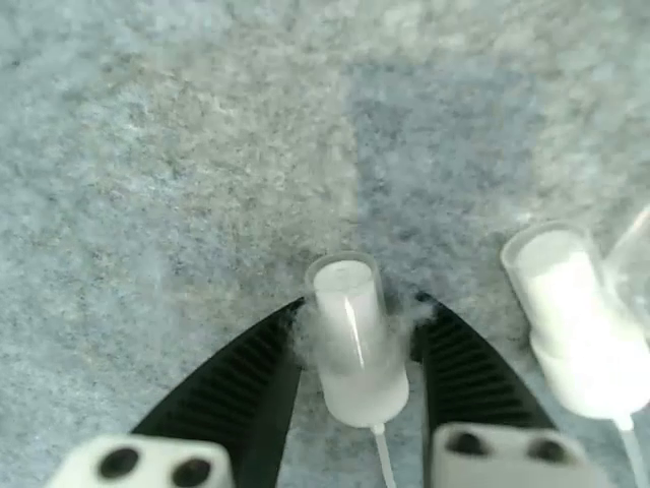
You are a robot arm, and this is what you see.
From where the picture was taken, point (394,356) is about one hundred nine millimetres away.
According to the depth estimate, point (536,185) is ninety-nine millimetres from the camera.
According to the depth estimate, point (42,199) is one hundred nineteen millimetres from the camera.
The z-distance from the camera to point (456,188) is one hundred two millimetres.
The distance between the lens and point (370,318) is one hundred three millimetres.
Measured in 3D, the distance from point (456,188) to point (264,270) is fifty-three millimetres.
